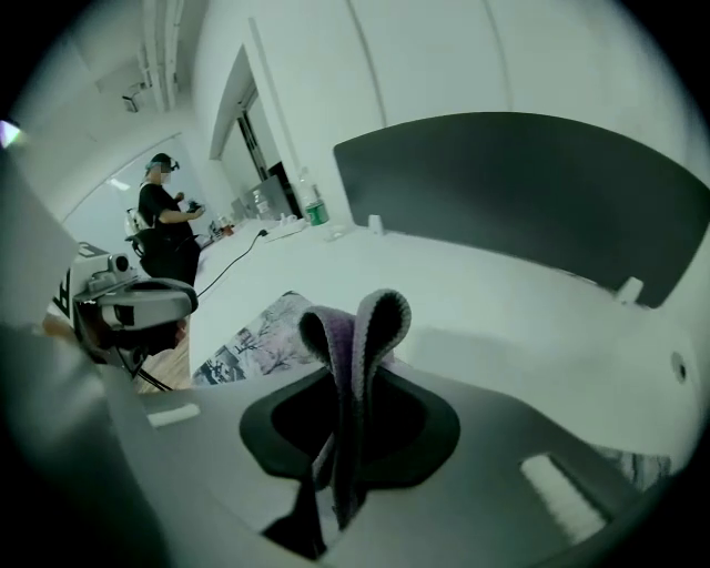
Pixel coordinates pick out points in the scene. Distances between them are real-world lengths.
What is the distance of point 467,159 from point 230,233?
63.82 inches

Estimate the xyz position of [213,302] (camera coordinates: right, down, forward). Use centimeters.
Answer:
(-45.0, 7.7, 43.6)

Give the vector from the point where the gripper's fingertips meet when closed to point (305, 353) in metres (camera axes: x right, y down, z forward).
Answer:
(-0.069, 0.062, 0.132)

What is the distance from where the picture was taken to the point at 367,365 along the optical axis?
8.0 cm

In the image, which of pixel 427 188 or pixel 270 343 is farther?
pixel 427 188

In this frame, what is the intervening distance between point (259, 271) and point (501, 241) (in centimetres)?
64.0

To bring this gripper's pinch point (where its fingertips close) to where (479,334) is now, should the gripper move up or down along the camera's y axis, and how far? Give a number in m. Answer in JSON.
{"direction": "down", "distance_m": 0.022}

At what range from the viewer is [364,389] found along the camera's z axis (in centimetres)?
7.3

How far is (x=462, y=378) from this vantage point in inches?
6.15

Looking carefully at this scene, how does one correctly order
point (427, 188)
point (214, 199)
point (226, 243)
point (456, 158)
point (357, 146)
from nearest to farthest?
1. point (456, 158)
2. point (427, 188)
3. point (357, 146)
4. point (226, 243)
5. point (214, 199)

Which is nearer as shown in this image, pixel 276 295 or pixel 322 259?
pixel 276 295

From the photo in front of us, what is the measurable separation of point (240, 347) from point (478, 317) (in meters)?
0.412

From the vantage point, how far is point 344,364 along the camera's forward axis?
78 millimetres

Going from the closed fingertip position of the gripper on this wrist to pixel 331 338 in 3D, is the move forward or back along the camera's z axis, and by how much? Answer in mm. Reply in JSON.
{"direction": "back", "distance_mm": 28}

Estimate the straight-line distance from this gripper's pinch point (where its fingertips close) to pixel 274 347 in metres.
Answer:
0.211

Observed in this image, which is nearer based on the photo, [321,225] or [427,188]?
[427,188]

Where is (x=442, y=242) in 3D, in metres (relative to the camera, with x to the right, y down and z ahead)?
(0.203, -0.084, 0.362)

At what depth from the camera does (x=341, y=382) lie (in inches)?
2.95

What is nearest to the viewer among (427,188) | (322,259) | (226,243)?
(427,188)

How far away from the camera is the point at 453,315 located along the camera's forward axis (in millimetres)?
221

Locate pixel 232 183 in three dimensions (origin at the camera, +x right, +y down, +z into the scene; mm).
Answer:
(-1762, -1359, 1897)

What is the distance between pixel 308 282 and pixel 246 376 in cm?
22.9

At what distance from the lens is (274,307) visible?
13.36 inches

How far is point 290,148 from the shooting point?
23.64 inches

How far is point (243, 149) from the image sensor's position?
3.878 ft

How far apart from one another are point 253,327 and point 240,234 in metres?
1.081

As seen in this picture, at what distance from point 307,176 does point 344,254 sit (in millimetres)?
236
